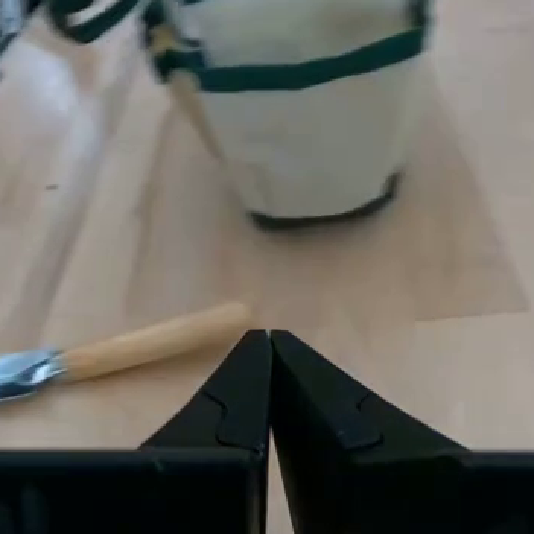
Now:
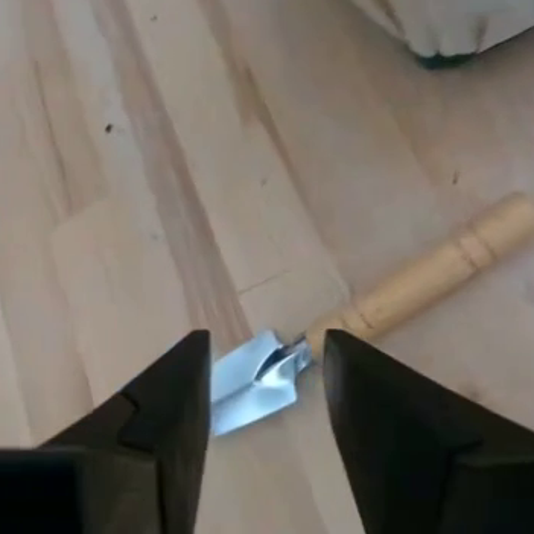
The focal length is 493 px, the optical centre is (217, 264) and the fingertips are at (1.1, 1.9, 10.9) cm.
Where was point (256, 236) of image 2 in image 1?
[89, 285]
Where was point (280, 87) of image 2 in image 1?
[168, 205]
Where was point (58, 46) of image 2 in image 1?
[63, 132]
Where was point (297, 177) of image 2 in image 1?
[140, 259]
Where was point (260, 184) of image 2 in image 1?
[115, 255]
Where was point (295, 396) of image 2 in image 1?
[32, 393]
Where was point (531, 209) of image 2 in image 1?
[244, 308]
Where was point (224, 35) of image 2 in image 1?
[157, 165]
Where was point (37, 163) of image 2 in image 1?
out of view
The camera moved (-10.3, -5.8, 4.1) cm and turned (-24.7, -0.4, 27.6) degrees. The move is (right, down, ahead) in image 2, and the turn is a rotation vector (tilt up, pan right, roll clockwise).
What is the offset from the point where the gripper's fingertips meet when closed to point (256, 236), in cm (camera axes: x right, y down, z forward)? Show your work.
Match in image 1: (89, 285)
Lens distortion: small
Without the rotation = (89, 285) rotated by (24.7, 0.4, -27.6) degrees = (59, 133)
Disparity in x = 59 - 256 = -197 px
Pixels from centre = 59 - 217 = -158 px
Depth = (focal length * move right - pixels from centre * move ahead) / disparity = (493 * (-10.3) - (-158) * 4.1) / (-197) = (-5077.9 - (-647.8)) / (-197) = -4430.1 / (-197) = 22.5 cm
Right of the camera = (x - centre x) * depth / focal length = (256 - 217) * 22.5 / 493 = 1.8 cm
Down from the camera = (y - centre y) * depth / focal length = (236 - 264) * 22.5 / 493 = -1.3 cm
Offset = (right, down, depth) - fingertips = (1.8, -1.3, 22.5) - (1.1, 1.9, 10.9) = (0.7, -3.2, 11.6) cm
Between the fingers? no
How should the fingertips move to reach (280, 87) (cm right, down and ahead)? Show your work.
Match in image 1: (168, 205)
Lens distortion: small
Without the rotation = (168, 205) rotated by (24.7, 0.4, -27.6) degrees = (84, 7)
Disparity in x = 84 - 280 = -196 px
Pixels from centre = 84 - 217 = -133 px
Depth = (focal length * move right - pixels from centre * move ahead) / disparity = (493 * (-10.3) - (-133) * 4.1) / (-196) = (-5077.9 - (-545.3)) / (-196) = -4532.6 / (-196) = 23.1 cm
Right of the camera = (x - centre x) * depth / focal length = (280 - 217) * 23.1 / 493 = 3.0 cm
Down from the camera = (y - centre y) * depth / focal length = (87 - 264) * 23.1 / 493 = -8.3 cm
Offset = (right, down, depth) - fingertips = (3.0, -8.3, 23.1) - (1.1, 1.9, 10.9) = (1.9, -10.2, 12.2) cm
Between the fingers? no
